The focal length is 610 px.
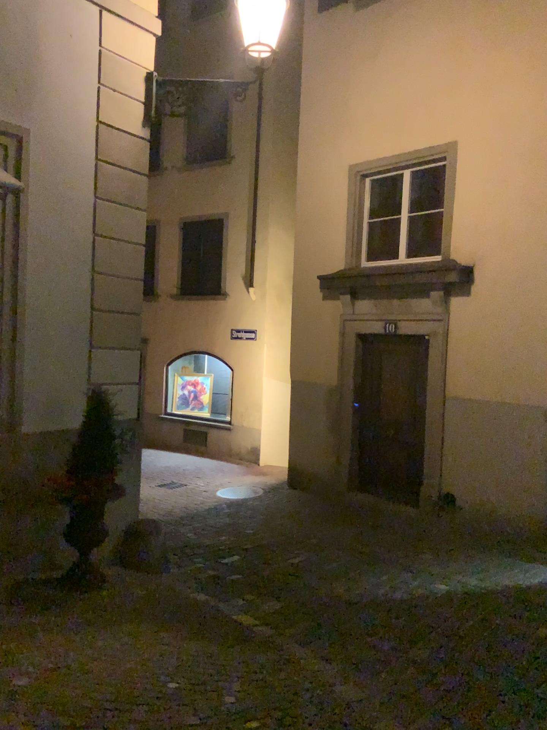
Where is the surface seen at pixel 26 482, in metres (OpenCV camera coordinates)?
(-1.85, 0.94, 4.56)

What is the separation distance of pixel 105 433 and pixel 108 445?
0.09 meters

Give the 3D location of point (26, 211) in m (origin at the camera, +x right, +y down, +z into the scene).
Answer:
(-1.88, -1.11, 4.62)

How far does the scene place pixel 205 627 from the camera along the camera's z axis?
157 inches

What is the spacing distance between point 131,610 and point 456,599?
2.48 metres

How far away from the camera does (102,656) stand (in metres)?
3.38

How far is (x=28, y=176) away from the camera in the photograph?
4.95 metres

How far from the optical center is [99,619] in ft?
12.8

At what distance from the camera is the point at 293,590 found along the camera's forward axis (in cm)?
486

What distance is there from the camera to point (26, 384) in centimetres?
474

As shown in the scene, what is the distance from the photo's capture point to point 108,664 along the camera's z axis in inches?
129

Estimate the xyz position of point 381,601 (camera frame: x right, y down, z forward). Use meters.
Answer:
(0.84, 1.88, 4.68)

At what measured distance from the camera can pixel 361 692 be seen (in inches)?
130

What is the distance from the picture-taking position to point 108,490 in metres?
4.60

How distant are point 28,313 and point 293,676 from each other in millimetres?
3196
